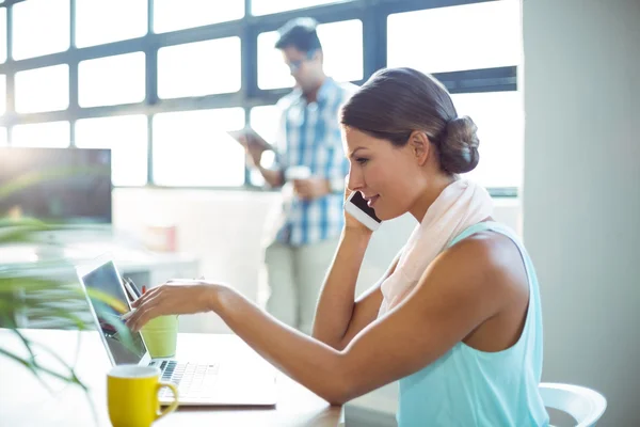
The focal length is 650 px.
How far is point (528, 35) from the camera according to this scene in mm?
2162

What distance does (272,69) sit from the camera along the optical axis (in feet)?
11.2

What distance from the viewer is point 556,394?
4.15 feet

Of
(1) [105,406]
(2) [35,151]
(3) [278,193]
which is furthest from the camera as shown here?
(3) [278,193]

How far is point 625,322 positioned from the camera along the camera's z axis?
2055 millimetres

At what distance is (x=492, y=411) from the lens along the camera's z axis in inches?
41.3

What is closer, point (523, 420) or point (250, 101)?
point (523, 420)

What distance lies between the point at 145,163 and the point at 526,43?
8.24ft

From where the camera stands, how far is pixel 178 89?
3768mm

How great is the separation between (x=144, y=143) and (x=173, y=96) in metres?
0.37

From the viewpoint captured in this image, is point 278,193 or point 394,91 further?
point 278,193

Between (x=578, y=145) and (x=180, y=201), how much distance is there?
7.26 ft

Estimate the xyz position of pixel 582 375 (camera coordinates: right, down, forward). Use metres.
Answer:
(0.86, 0.53, 2.12)

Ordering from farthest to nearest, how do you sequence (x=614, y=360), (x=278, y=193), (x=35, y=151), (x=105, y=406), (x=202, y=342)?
(x=278, y=193)
(x=35, y=151)
(x=614, y=360)
(x=202, y=342)
(x=105, y=406)

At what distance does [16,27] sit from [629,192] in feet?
15.2

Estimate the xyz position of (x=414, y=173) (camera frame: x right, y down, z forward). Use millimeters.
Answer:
(175, -74, 1196)

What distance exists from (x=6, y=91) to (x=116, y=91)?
1374 millimetres

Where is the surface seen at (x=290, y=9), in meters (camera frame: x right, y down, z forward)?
(-0.15, -1.02, 3.23)

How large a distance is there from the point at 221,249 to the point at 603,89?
2.05 m

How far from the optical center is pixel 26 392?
3.52ft

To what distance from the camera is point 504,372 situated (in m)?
1.05

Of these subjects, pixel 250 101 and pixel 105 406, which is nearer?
pixel 105 406

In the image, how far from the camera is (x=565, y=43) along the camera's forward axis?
6.93ft
